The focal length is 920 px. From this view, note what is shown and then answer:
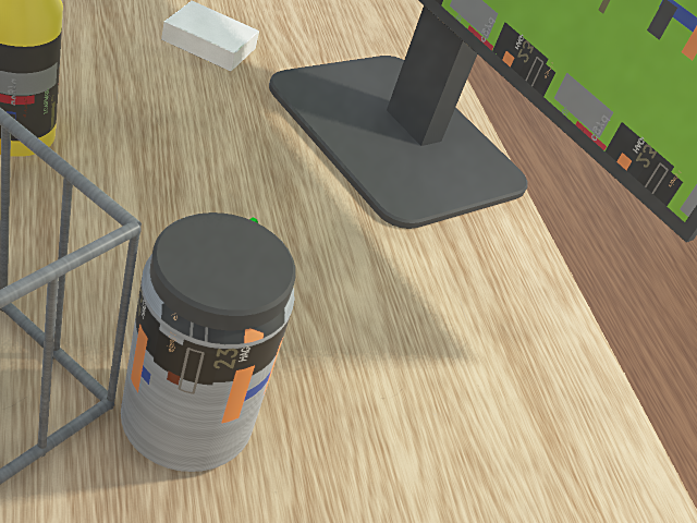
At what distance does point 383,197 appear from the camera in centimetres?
76.4

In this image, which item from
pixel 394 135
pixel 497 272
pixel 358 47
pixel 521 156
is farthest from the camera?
pixel 521 156

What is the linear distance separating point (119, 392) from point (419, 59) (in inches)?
15.99

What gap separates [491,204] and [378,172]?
0.346ft

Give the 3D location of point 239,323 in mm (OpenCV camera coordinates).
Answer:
(-54, 31, 456)

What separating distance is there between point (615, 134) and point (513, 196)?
0.592ft

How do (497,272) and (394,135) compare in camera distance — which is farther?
(394,135)

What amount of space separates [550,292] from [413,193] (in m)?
0.141

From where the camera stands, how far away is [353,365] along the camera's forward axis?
637 millimetres

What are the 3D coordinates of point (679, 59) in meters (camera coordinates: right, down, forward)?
(0.214, -0.131, 0.595)

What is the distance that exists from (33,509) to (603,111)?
454 millimetres

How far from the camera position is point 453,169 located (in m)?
0.820

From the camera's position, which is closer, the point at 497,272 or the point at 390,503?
the point at 390,503

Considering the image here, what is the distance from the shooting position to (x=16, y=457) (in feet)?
1.710

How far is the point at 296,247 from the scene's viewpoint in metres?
0.707

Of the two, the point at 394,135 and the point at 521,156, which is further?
the point at 521,156

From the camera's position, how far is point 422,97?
2.678 feet

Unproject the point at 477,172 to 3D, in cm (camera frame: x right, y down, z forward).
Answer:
(11.6, -8.0, 82.7)

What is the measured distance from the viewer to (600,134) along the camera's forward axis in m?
0.659

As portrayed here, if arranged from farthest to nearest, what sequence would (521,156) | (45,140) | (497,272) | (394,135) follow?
(521,156) > (394,135) > (497,272) > (45,140)

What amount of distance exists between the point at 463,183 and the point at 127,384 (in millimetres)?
390

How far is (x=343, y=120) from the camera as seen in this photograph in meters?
0.830

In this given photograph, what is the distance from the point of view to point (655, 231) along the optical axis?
245.3 cm
